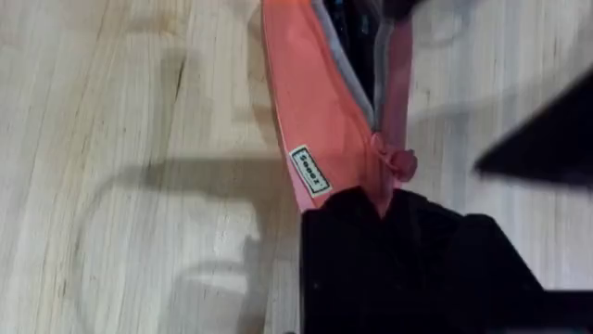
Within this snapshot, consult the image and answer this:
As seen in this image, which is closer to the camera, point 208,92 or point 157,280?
point 157,280

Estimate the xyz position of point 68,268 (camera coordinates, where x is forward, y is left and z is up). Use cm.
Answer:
(24.5, 16.4, -7.1)

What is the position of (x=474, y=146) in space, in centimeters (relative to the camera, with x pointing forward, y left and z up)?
(29.9, -16.1, 2.2)

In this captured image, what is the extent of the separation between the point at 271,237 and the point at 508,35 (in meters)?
0.287

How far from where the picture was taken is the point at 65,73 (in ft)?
0.848

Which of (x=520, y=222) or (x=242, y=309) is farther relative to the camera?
(x=520, y=222)

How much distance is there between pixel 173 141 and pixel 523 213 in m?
0.305

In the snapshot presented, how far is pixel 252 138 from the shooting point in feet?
0.894

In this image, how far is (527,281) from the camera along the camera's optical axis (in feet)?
0.365

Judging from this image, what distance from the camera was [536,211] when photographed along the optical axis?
30.1 cm

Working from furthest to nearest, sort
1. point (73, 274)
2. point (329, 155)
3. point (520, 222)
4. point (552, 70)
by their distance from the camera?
point (552, 70)
point (520, 222)
point (73, 274)
point (329, 155)

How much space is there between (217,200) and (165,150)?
5.6cm

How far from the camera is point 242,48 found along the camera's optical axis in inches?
10.99

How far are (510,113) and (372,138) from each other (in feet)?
0.658

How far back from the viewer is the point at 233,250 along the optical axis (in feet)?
0.858

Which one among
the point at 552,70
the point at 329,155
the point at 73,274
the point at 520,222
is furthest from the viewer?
the point at 552,70

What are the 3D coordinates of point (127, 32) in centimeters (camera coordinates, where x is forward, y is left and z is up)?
(26.8, 13.2, 10.9)

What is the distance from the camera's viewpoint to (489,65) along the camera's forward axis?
31.0cm

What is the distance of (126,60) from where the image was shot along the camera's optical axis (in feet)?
0.871

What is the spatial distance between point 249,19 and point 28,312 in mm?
275

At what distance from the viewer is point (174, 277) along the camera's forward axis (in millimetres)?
254

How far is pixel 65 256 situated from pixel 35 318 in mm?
46
